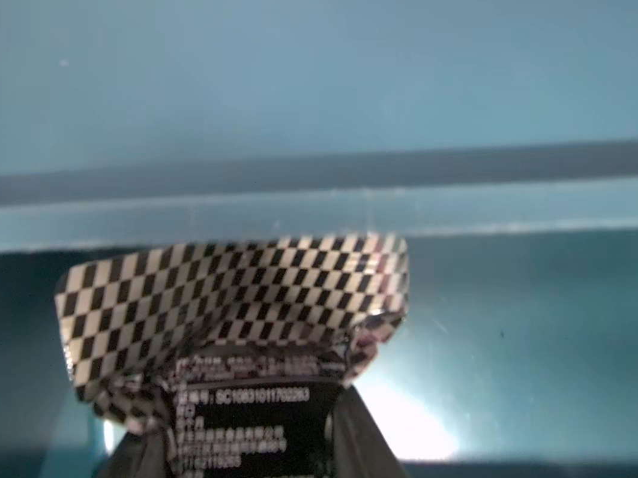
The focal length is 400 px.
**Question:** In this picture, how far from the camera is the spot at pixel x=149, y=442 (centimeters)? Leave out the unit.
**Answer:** 7.4

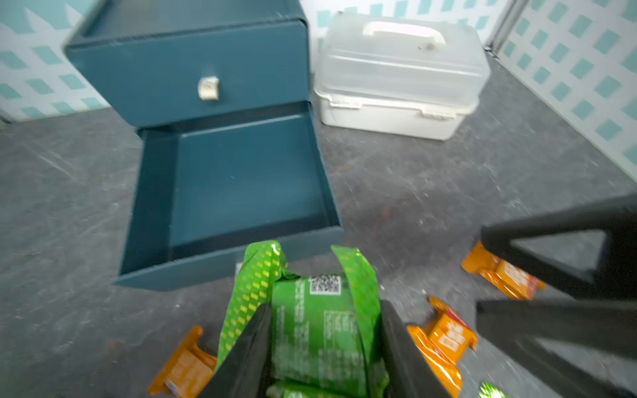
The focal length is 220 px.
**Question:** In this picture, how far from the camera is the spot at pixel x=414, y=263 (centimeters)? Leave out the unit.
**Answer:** 30.3

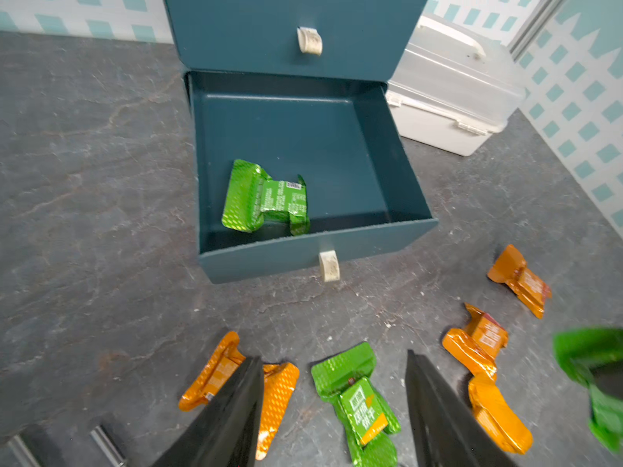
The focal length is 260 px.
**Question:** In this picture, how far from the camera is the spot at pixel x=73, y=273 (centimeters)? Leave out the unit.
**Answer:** 27.2

